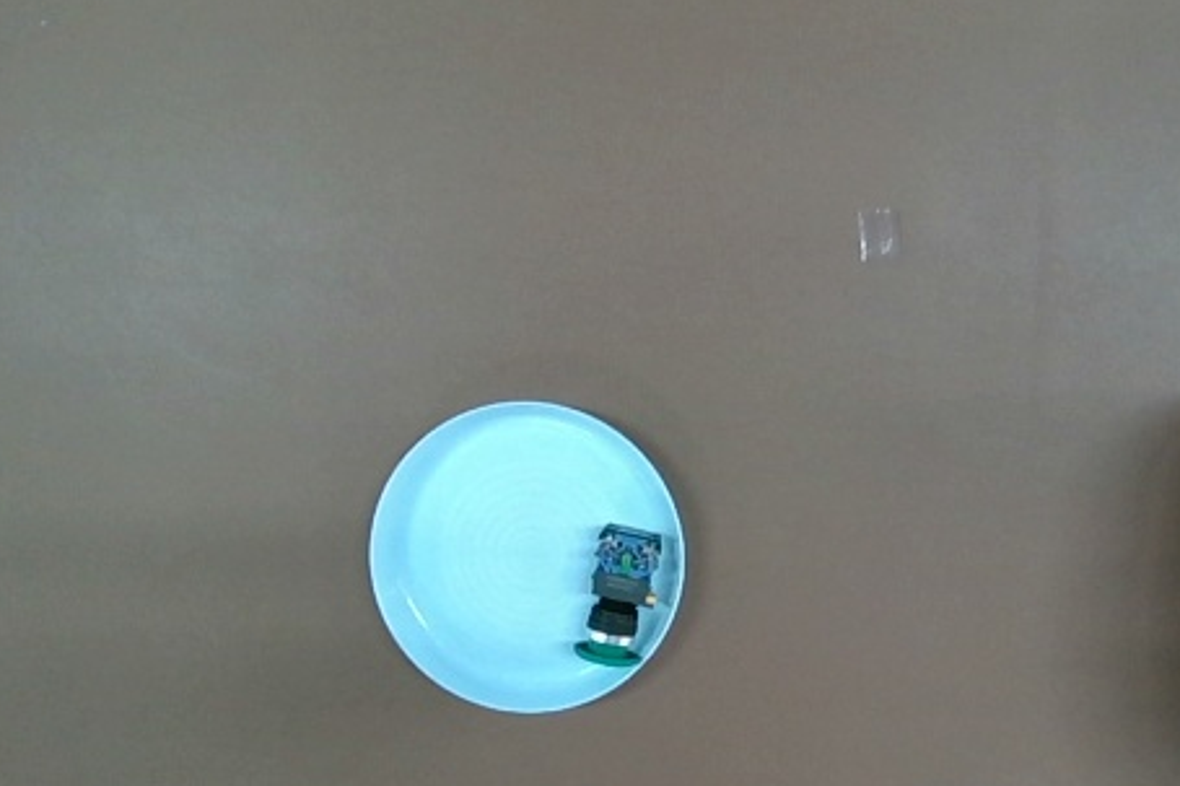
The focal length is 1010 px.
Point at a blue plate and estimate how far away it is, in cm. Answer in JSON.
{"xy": [473, 571], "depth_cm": 59.7}
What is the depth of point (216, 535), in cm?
60.2
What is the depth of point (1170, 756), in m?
0.602
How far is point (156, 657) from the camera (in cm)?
60.9
